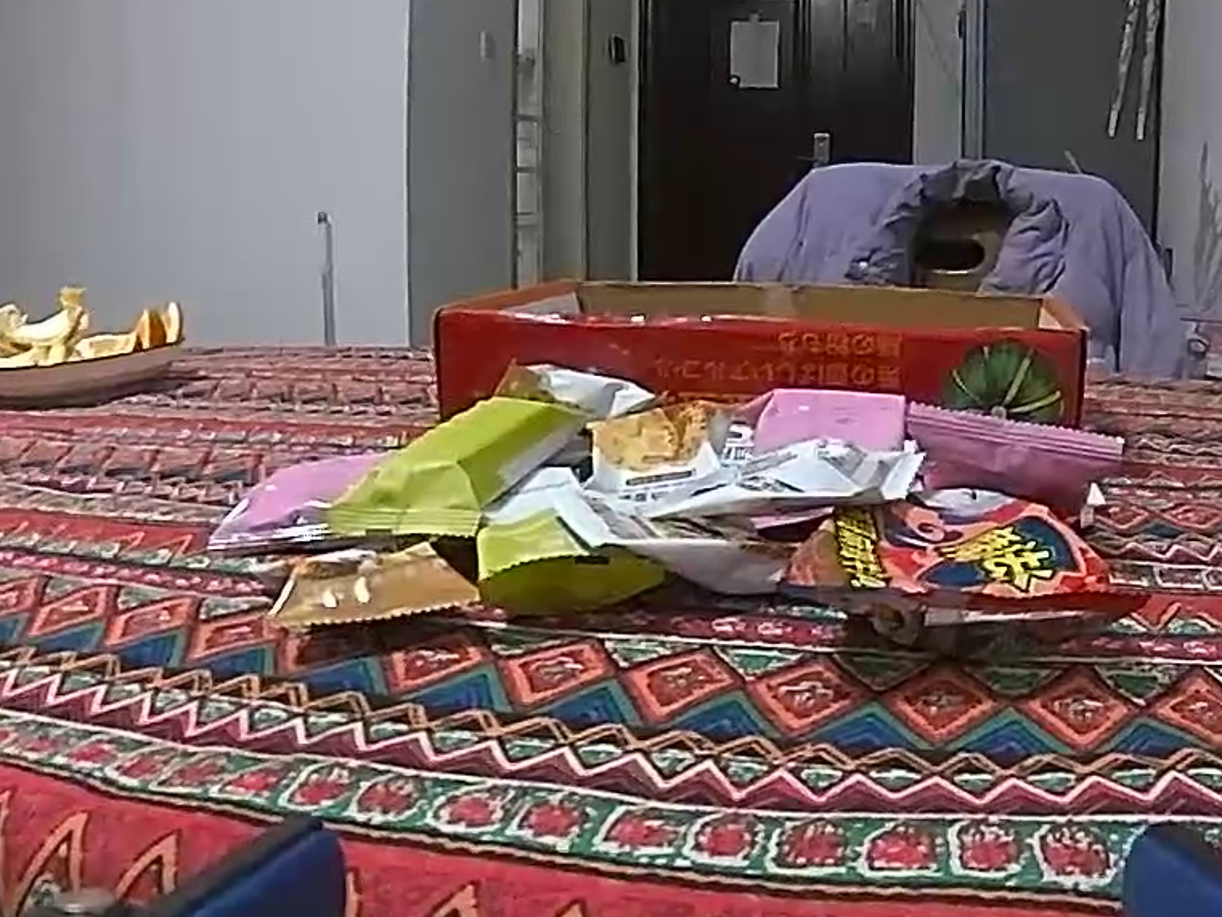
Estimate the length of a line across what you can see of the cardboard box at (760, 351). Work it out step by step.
Real size ≈ 32.2 cm
Edge pixels: (435, 347), (1084, 355)
Size in pixels = √((1084 − 435)² + (355 − 347)²) = 649 px
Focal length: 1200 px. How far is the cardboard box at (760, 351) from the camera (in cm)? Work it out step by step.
Distance = focal length × real size / size in pixels = 1200 × 32.2 / 649 = 59.5 cm
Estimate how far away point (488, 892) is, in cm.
21.7
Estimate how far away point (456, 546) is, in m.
0.388
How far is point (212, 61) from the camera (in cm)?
291.1
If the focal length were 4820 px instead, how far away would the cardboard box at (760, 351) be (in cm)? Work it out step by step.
Distance = focal length × real size / size in pixels = 4820 × 32.2 / 649 = 239.1 cm
